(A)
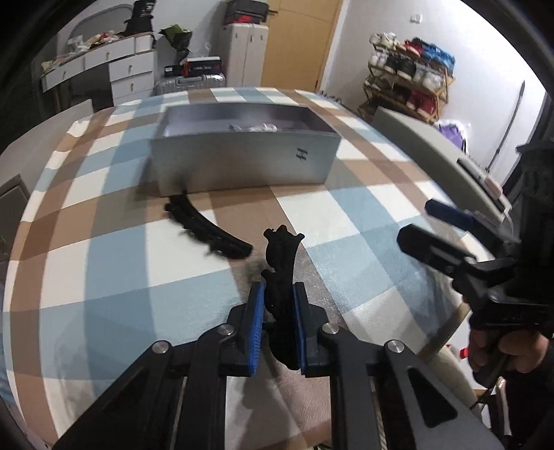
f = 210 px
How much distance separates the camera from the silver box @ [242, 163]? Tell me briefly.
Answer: Approximately 185 mm.
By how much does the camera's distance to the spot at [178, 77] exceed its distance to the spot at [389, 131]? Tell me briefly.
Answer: The spot at [178, 77] is farther by 523 mm.
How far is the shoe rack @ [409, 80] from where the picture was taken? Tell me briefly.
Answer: The depth is 931 mm.
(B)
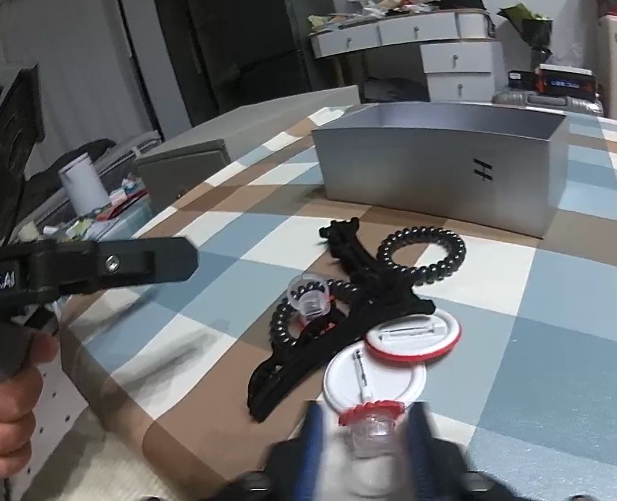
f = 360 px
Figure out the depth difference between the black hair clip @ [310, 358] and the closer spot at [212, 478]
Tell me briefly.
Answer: Approximately 30 mm.
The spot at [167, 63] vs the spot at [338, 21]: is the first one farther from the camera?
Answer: yes
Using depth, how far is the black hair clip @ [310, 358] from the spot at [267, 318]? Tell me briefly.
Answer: ~54 mm
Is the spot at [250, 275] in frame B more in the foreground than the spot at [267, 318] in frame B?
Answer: no
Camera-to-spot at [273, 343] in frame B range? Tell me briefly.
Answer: Estimated at 163 mm.
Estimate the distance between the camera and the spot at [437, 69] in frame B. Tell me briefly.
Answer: Its depth is about 1516 mm.
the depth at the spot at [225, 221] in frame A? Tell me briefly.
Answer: Its depth is about 180 mm.
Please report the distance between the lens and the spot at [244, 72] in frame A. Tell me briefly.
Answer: Approximately 1226 mm.
